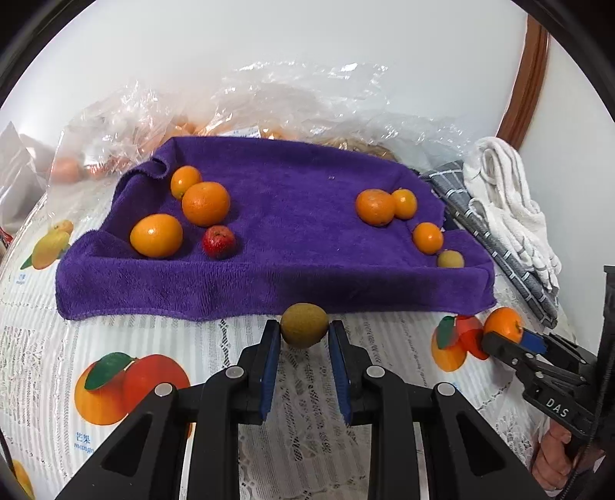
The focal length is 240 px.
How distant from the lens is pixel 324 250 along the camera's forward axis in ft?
0.626

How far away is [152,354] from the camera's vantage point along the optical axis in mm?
110

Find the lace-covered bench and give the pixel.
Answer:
(115, 335)

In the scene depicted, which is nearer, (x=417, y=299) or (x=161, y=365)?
(x=161, y=365)

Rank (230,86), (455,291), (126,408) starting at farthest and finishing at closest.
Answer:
(230,86) > (455,291) > (126,408)

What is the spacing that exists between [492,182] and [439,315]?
0.312 meters

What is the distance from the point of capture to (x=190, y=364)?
11.5 centimetres

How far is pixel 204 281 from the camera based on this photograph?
11.8 cm

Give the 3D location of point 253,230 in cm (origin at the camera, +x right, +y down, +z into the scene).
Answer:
(-4.1, -3.0, 18.7)

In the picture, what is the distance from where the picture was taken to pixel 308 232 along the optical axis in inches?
7.92

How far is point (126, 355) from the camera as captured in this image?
0.104m

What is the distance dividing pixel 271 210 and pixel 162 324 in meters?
0.135

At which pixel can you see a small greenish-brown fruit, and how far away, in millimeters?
(305, 325), 114 millimeters

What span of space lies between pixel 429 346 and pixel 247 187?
0.222m

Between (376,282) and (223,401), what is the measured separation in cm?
11.4

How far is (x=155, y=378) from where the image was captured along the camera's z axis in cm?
10.2

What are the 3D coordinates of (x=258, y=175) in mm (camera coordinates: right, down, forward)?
(-52, -103, 250)

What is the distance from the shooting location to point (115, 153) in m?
0.191

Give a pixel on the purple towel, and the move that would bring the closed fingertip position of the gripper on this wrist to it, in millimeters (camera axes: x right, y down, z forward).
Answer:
(300, 231), offset (-3, -65, 69)

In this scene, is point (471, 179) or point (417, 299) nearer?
point (417, 299)
